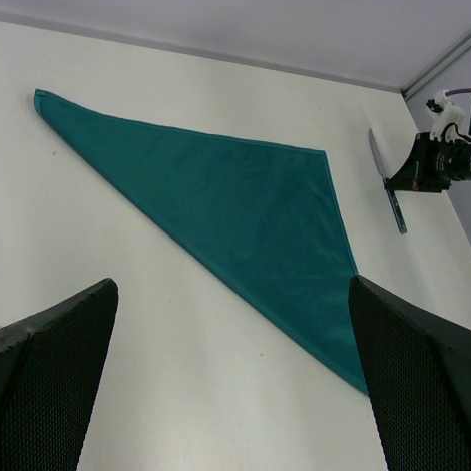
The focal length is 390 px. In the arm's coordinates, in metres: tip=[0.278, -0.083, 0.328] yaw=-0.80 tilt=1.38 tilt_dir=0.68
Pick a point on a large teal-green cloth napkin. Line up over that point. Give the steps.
Large teal-green cloth napkin: at (251, 207)
Where the gripper would land: (100, 380)
Gap right in the image ≈ 0.178 m
Gap up in the image ≈ 0.249 m
Image right, in the arm's axes = (cos(yaw), sin(yaw)) = (cos(-0.80), sin(-0.80)) = (0.697, -0.717)
Image up, in the arm's axes = (-sin(yaw), cos(yaw)) = (0.717, 0.697)
Move = gap right × image right + gap up × image up = 0.178 × (0.697, -0.717) + 0.249 × (0.717, 0.697) = (0.303, 0.046) m
Goal = tip + move = (0.278, -0.083) + (0.303, 0.046) = (0.581, -0.037) m
Length of the move = √(0.303² + 0.046²) = 0.306 m
Lined up to begin with (within 0.02 m)? 0.306 ≥ 0.02, so no
